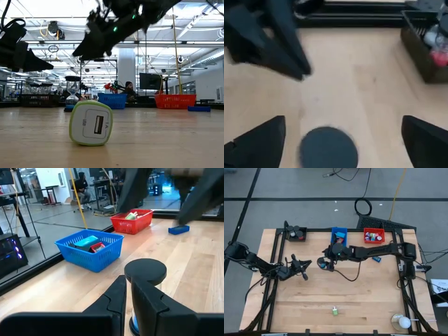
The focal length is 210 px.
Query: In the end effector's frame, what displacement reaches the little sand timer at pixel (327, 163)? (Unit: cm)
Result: 0.8 to the left, 3.7 down, 1.2 forward
